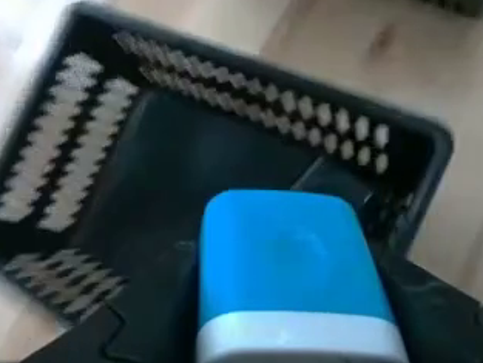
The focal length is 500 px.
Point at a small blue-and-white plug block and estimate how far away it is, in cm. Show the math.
Location: (298, 298)
Edges: (199, 319), (392, 319)
Apparent size = 392 - 199 = 193 px
True size ~ 2.8 cm
Distance from the camera = focal length * true size / apparent size = 500 * 2.8 / 193 = 7.3 cm
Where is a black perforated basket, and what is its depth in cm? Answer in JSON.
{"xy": [196, 158], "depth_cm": 27.2}
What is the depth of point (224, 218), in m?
0.088
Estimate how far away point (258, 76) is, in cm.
20.9
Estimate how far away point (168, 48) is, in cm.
22.8
